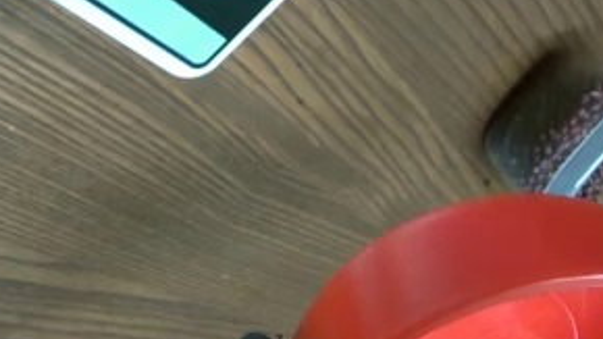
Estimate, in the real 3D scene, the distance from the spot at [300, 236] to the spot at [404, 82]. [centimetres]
About 10.4 cm.
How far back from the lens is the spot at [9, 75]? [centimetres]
About 23.3 cm.
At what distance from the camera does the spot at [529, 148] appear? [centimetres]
About 39.0 cm.
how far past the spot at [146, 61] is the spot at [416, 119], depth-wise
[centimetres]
About 11.7 cm.
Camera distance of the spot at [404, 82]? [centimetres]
About 35.0 cm.
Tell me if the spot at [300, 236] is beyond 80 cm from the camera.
No.
